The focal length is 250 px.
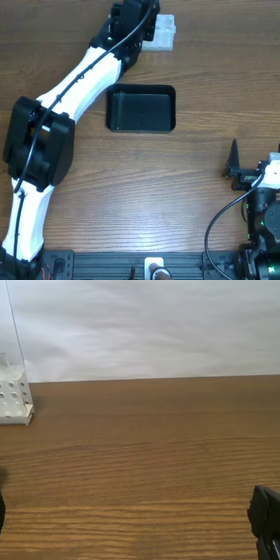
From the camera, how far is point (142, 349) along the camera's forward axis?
1.957ft

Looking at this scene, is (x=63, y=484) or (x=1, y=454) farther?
(x=1, y=454)

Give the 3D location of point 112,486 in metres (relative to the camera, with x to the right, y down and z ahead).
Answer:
(-0.036, 0.086, 0.328)

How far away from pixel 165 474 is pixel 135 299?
38.3cm

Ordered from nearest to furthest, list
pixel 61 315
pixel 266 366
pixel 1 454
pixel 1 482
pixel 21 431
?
1. pixel 1 482
2. pixel 1 454
3. pixel 21 431
4. pixel 61 315
5. pixel 266 366

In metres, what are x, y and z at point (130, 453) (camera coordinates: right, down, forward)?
(-0.014, 0.051, 0.389)

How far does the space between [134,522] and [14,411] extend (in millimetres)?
296

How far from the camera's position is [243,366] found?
0.646 m

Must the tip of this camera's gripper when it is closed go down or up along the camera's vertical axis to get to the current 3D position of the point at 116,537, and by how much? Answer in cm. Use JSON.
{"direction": "down", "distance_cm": 9.4}

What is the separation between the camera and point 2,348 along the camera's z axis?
22.13 inches

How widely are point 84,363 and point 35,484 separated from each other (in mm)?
349

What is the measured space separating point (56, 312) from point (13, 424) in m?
0.258

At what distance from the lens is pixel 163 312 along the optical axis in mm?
558

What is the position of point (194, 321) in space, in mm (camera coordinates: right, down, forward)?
(120, -220, 575)

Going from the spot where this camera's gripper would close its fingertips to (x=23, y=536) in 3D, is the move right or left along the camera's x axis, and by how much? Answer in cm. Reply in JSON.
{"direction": "left", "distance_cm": 12.0}

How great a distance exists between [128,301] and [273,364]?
0.391 metres

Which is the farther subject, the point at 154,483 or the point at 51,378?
the point at 51,378

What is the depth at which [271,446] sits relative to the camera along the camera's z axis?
408 millimetres

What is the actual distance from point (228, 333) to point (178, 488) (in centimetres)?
42.2

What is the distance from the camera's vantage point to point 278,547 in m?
0.084

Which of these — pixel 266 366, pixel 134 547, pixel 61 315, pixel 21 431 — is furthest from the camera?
pixel 266 366

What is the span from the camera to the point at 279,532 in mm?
80

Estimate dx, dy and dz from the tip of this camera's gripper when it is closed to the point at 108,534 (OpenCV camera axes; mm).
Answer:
(-29, 93, 171)

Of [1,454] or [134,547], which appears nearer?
[134,547]

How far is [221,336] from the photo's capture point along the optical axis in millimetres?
599

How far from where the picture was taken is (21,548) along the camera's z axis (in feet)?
0.823

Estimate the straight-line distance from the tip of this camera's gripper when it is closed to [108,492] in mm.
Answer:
232
